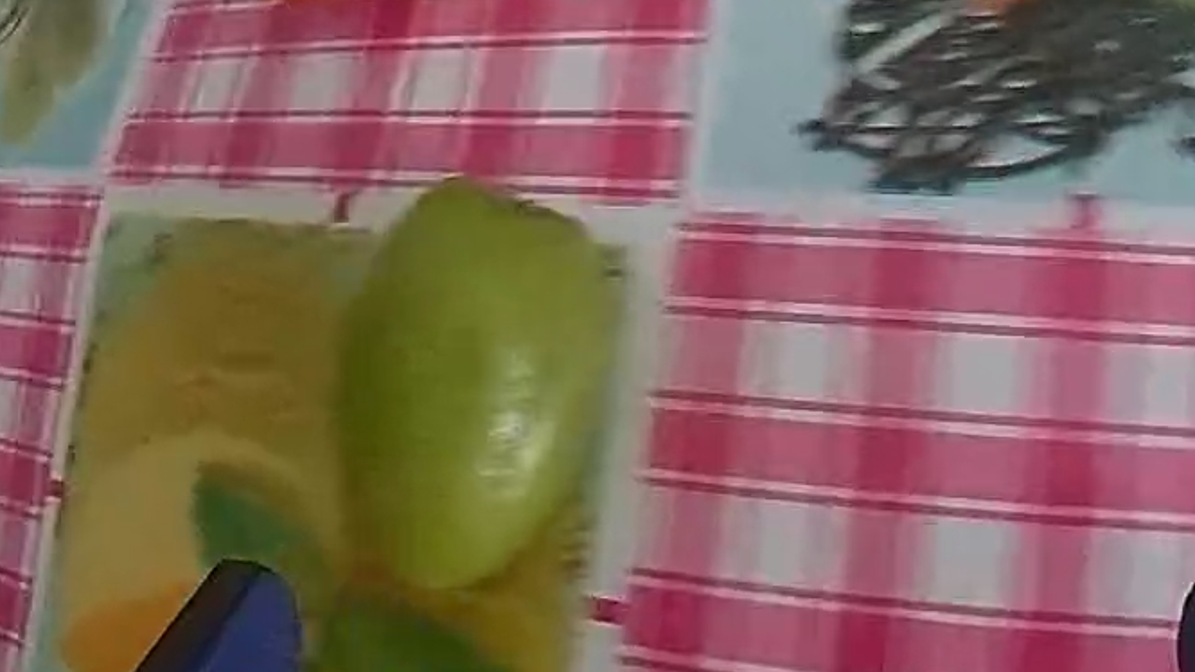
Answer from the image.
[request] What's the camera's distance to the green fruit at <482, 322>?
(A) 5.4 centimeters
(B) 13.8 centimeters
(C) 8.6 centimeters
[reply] (B)
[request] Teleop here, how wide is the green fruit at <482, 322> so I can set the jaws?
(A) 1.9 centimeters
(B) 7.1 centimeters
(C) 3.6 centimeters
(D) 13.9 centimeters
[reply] (C)
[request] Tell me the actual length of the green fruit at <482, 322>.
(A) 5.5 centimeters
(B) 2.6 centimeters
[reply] (A)
